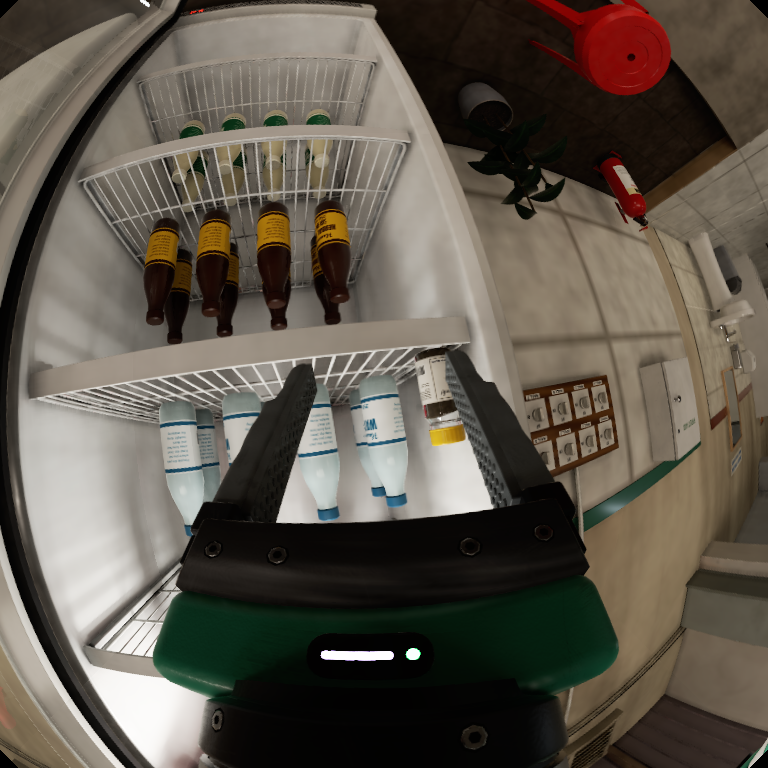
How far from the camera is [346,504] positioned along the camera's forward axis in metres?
0.733

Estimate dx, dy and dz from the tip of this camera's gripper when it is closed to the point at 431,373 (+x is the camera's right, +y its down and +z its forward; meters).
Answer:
(0.052, -0.004, 0.165)

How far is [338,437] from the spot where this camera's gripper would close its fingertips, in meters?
0.616

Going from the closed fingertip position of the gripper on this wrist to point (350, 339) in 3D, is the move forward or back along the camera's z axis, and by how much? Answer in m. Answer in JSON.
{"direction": "forward", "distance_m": 0.130}

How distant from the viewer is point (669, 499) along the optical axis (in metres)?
1.153

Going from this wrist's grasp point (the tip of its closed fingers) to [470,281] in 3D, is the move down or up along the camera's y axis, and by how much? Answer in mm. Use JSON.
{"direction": "up", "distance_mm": 104}

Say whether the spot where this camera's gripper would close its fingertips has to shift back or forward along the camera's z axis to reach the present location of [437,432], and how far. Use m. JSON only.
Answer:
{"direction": "forward", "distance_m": 0.161}

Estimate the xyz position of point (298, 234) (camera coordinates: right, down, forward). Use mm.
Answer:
(-246, -431, 830)

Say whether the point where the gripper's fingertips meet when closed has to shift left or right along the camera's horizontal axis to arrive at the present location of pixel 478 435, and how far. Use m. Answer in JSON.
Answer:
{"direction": "right", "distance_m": 0.035}

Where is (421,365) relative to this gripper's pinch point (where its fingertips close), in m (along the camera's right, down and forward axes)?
(0.042, -0.013, 0.172)

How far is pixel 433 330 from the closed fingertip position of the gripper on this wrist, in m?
0.169

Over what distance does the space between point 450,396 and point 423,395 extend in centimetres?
3.0

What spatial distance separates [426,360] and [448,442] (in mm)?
89

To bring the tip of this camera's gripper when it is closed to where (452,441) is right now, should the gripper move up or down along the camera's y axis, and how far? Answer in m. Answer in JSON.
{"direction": "down", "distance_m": 0.066}

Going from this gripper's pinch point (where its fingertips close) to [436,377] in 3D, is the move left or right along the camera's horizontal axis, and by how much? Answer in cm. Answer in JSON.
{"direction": "right", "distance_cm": 5.7}

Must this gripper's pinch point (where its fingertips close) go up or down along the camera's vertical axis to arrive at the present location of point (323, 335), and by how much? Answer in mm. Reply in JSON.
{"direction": "up", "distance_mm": 39}

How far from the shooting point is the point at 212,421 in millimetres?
489

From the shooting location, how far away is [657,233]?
1.628 meters

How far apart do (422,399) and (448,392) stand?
31 millimetres

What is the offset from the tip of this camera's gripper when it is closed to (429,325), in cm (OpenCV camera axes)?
(4.9, -5.3, 15.3)
